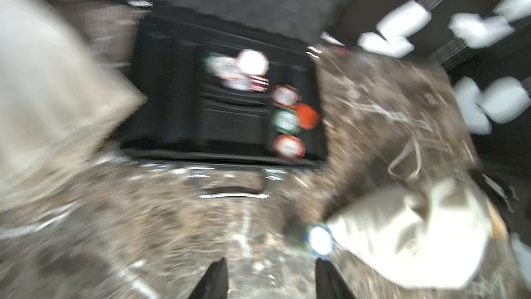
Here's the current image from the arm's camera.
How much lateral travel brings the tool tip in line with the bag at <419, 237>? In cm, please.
Estimate: 19.0 centimeters right.
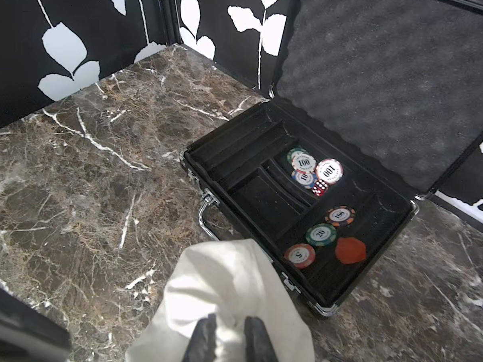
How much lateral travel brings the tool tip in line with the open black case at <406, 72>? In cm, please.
Estimate: 21.8 centimeters right.
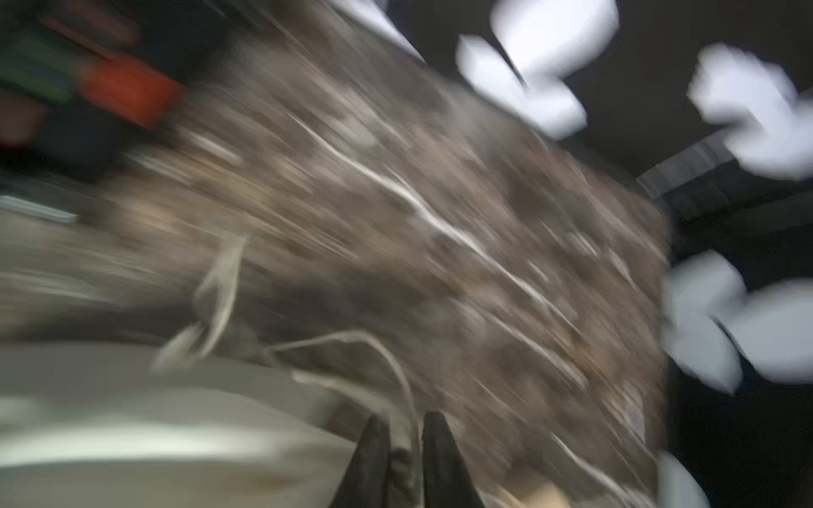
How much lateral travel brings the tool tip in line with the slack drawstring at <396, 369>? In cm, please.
Estimate: 0.6 centimeters left.
